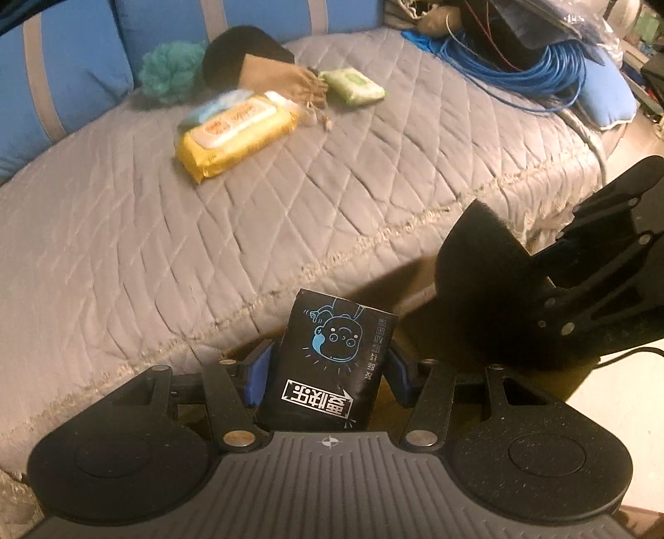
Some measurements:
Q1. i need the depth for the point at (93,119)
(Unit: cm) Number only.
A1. 42.6

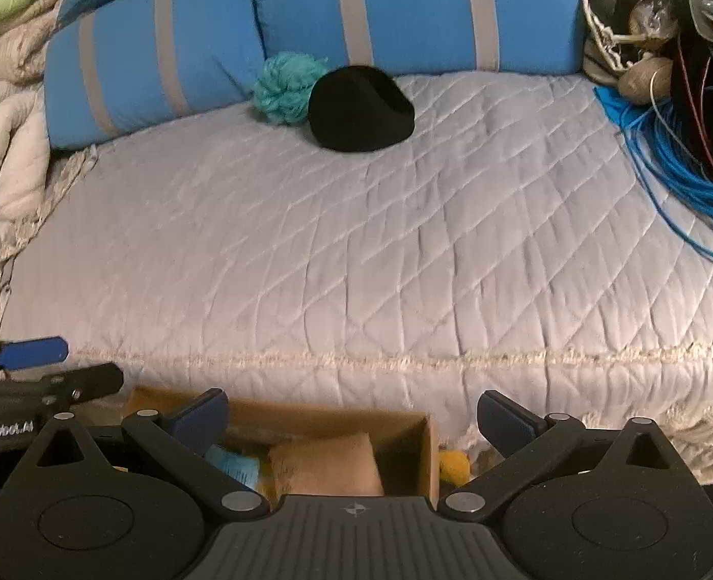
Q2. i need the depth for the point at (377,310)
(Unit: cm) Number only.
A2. 32.0

